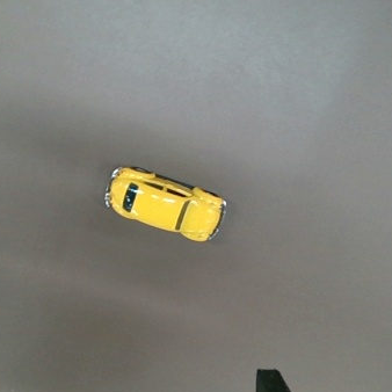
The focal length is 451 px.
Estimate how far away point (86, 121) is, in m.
0.413
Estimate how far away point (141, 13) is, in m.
0.385
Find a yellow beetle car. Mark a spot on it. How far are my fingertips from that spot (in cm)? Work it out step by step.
Where the fingertips would meet: at (125, 379), depth ≈ 16.4 cm
Yellow beetle car: at (166, 204), depth ≈ 39.7 cm
Forward = object depth − fingertip depth = 39.7 − 16.4 = 23.3 cm
Right of the fingertips ≈ 2.2 cm
Down from the fingertips ≈ -6.6 cm
Straight-line distance = √(forward² + right² + down²) = √(23.3² + 2.2² + (-6.6)²) = 24.3 cm
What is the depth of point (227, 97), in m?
0.404
